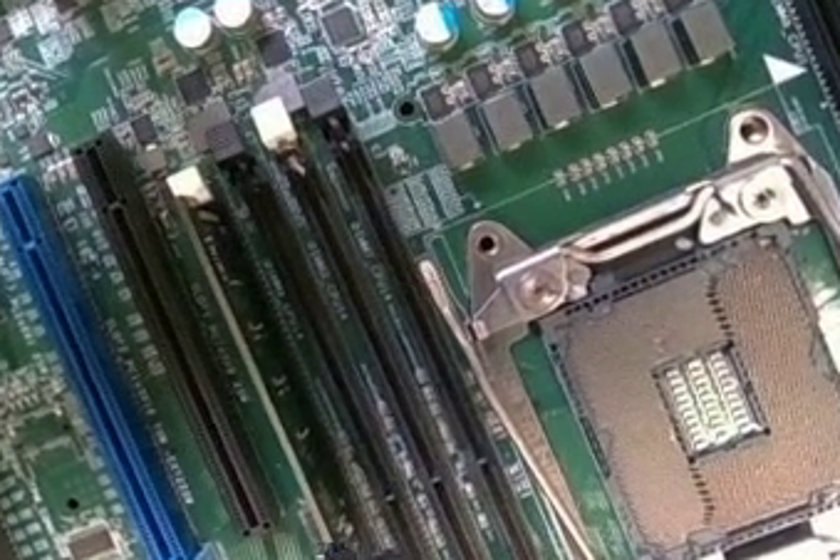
With the gripper opened to 2 centimeters, will the empty CPU socket at (x=719, y=405) fit between the fingers? Return a boolean.
false
I'd like the distance from the camera to the empty CPU socket at (x=719, y=405). (in cm)
19.7
